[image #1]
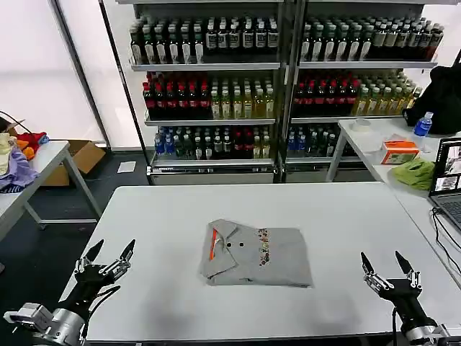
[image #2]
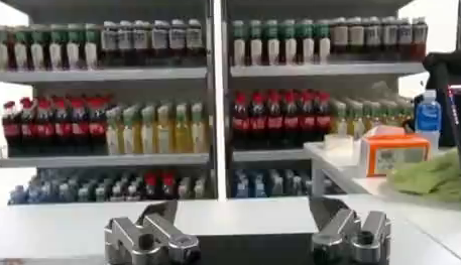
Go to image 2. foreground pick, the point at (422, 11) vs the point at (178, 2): point at (178, 2)
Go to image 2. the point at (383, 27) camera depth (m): 1.4
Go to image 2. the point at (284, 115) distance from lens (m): 1.4
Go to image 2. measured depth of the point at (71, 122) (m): 1.4
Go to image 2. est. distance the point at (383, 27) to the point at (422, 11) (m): 0.6
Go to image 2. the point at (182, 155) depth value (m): 1.4
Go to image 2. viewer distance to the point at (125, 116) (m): 1.4
